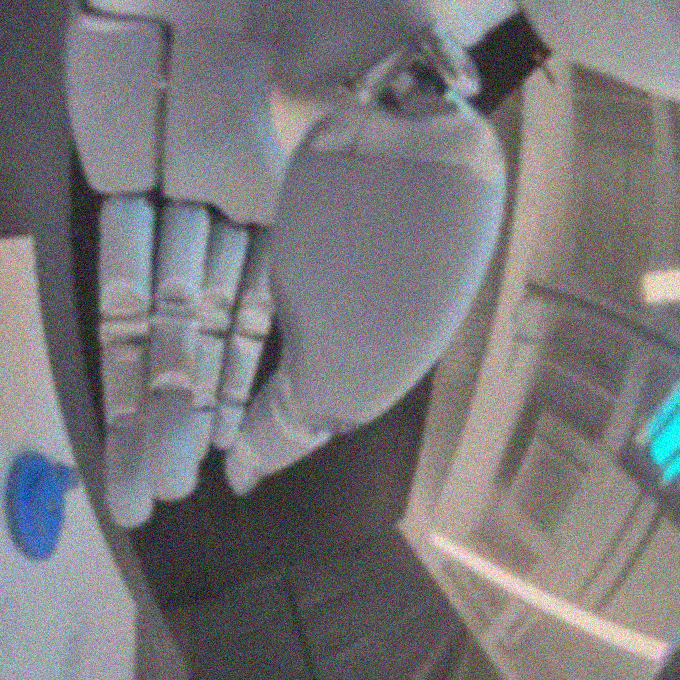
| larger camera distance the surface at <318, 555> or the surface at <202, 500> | The surface at <318, 555> |
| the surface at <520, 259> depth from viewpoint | 144.0 cm |
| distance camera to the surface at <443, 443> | 132.9 cm |
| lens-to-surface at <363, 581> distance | 104.1 cm |
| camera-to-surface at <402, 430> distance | 108.6 cm |
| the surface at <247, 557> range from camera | 84.5 cm |
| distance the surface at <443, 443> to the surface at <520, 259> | 101.9 cm |
